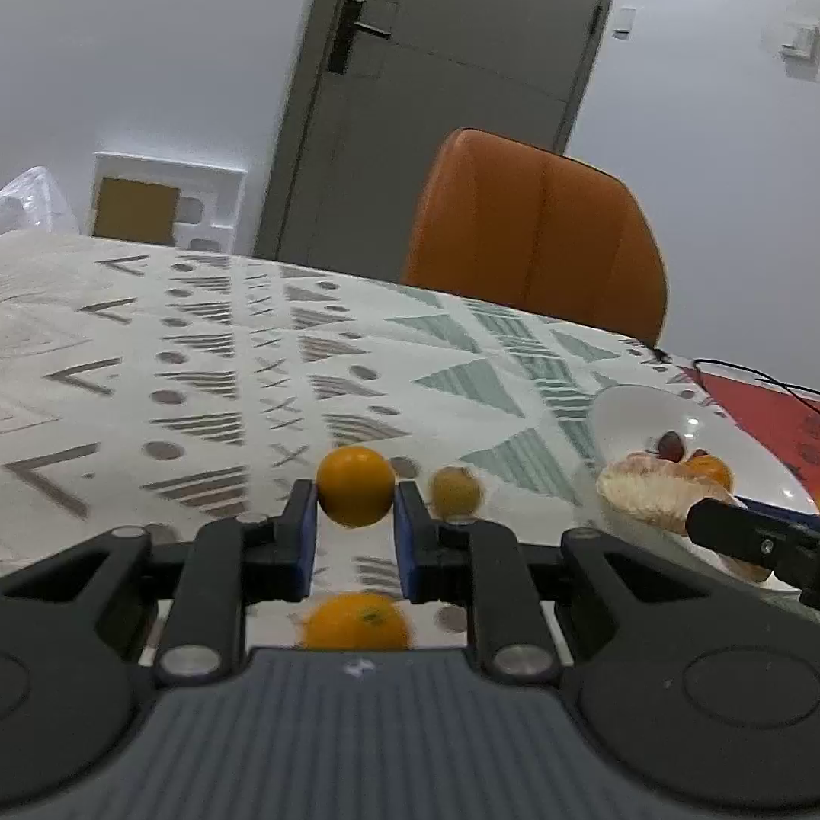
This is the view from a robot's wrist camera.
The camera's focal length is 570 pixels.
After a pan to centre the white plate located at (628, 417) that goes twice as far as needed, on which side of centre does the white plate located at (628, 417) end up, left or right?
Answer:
left
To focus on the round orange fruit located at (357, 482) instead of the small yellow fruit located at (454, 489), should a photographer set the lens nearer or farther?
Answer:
nearer
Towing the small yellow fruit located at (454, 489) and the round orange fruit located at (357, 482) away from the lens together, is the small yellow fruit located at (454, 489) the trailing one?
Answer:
no
